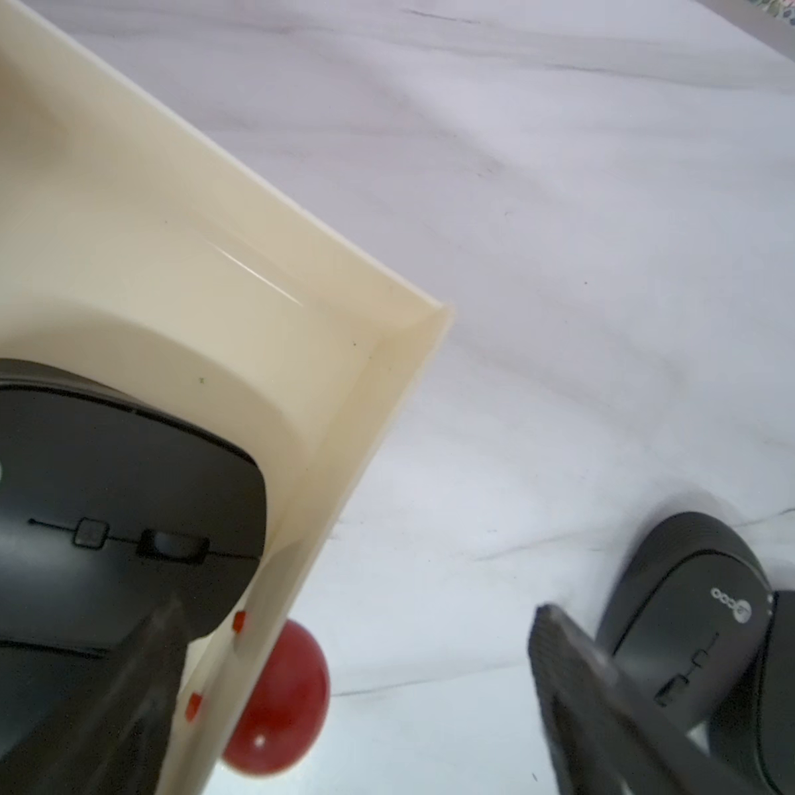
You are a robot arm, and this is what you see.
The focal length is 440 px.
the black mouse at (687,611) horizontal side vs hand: Right
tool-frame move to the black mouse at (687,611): 14.8cm right, 8.8cm down, 7.5cm forward
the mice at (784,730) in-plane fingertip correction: 19.1cm right, 13.2cm down
